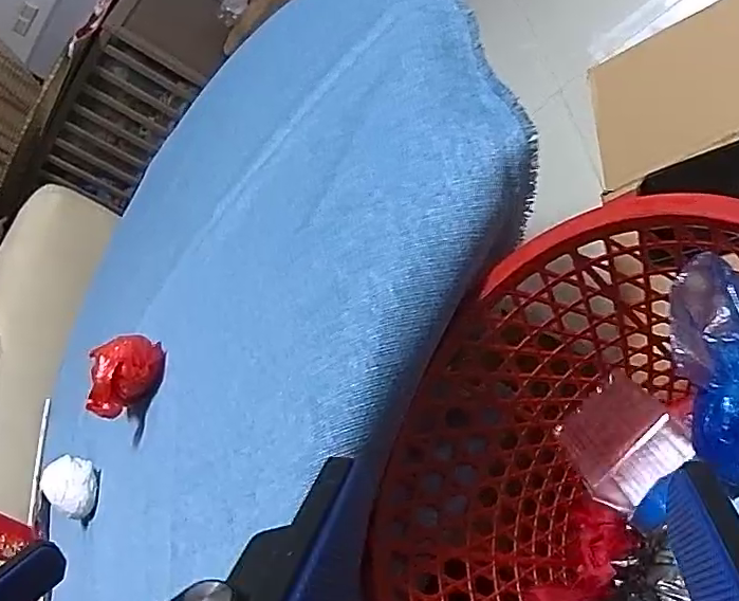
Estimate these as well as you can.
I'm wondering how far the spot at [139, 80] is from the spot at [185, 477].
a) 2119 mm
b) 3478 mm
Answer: a
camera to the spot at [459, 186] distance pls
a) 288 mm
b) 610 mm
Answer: a
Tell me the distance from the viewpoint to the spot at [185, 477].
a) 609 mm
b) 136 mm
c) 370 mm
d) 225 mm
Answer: c
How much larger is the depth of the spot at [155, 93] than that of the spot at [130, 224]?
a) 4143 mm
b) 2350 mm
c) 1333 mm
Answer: c
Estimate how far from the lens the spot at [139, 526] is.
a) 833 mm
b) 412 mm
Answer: b
